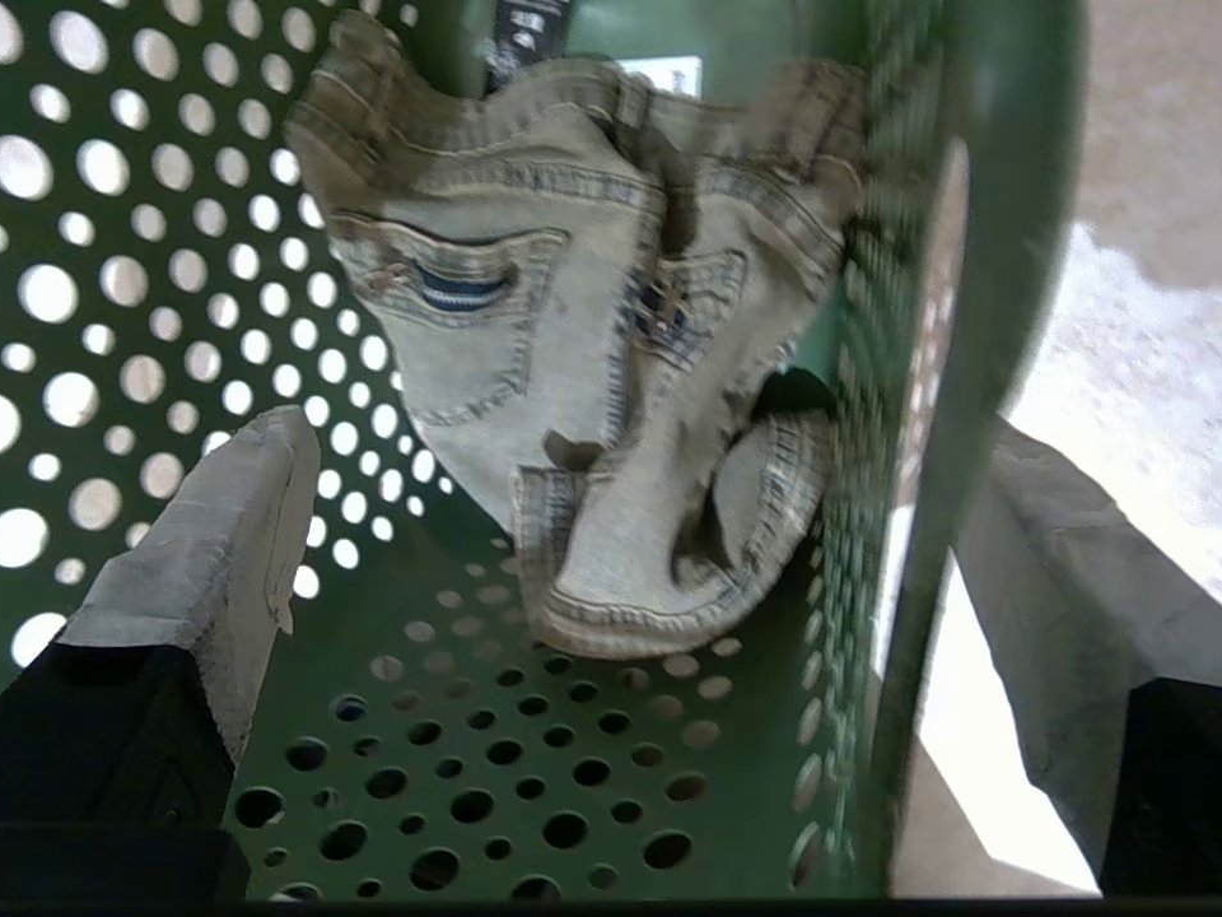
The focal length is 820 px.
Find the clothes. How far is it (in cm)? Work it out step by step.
Location: (603, 381)
Edges: (527, 615), (583, 58)
Size in pixels = √((583 - 527)² + (615 - 58)²) = 560 px
Physical size ≈ 26.6 cm
Distance from the camera = focal length × physical size / size in pixels = 820 × 26.6 / 560 = 39.0 cm
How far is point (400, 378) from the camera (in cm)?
44.2
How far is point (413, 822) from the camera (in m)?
0.309
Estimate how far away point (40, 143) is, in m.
0.261
